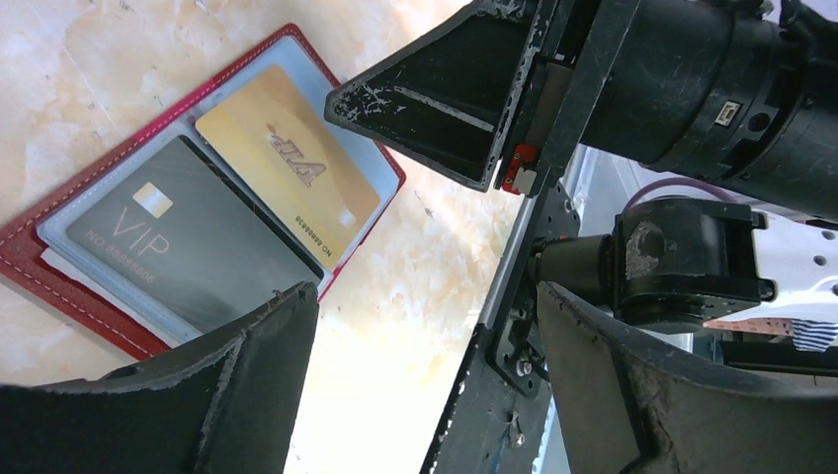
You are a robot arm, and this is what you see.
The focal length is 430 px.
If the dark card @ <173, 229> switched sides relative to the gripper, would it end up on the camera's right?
yes
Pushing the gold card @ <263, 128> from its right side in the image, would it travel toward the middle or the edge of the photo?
the edge
